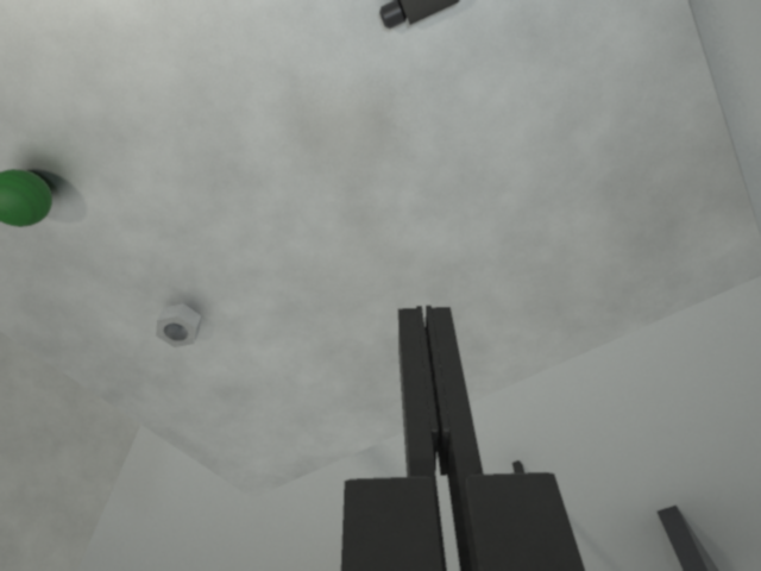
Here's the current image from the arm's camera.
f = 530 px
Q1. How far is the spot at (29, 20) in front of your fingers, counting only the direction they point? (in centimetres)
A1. 25.7

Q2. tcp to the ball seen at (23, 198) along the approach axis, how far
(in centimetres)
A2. 22.5

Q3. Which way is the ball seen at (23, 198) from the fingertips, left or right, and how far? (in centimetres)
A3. 24.6 to the left

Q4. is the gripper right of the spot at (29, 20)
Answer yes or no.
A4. Yes.

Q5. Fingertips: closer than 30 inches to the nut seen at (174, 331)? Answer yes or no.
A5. Yes.

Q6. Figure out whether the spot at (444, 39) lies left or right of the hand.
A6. right

